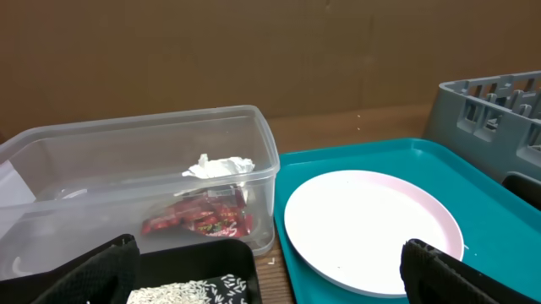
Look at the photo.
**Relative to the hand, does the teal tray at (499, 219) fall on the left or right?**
The teal tray at (499, 219)? right.

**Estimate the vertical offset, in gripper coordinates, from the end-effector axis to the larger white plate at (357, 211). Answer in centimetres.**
Shift 14.2 centimetres down.

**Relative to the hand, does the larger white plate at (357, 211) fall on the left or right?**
The larger white plate at (357, 211)? right.

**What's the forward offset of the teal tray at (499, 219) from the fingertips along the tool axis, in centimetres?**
18.8 centimetres more.

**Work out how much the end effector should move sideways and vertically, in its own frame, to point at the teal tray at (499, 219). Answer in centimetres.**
Go 27.5 centimetres right and 14.5 centimetres down.

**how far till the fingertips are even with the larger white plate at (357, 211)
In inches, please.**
Roughly 7.9 inches ahead of the tips.

